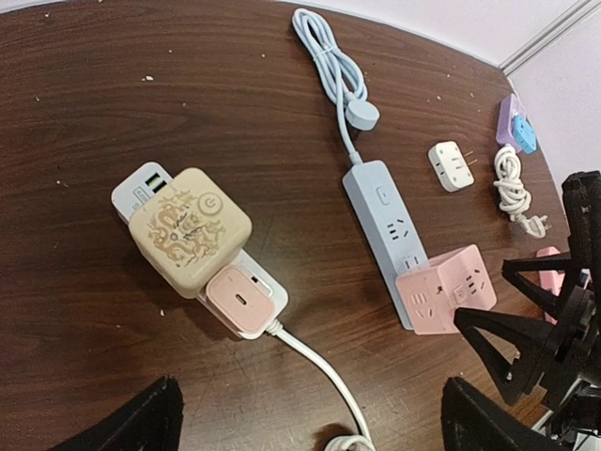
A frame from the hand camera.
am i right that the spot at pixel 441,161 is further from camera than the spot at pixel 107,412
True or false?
true
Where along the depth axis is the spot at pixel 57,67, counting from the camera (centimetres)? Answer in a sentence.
As far as I can tell, the spot at pixel 57,67 is 24.1cm from the camera.
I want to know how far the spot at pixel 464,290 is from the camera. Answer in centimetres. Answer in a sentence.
The distance from the camera to the spot at pixel 464,290 is 23.3cm.
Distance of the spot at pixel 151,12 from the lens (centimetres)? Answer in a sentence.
From the lens, the spot at pixel 151,12 is about 30.2cm away.
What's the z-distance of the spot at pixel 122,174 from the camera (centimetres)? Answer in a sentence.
Relative to the camera, the spot at pixel 122,174 sits at a depth of 24.5cm.
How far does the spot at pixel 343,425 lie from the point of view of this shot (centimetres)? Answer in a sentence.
From the lens, the spot at pixel 343,425 is about 25.2cm away.
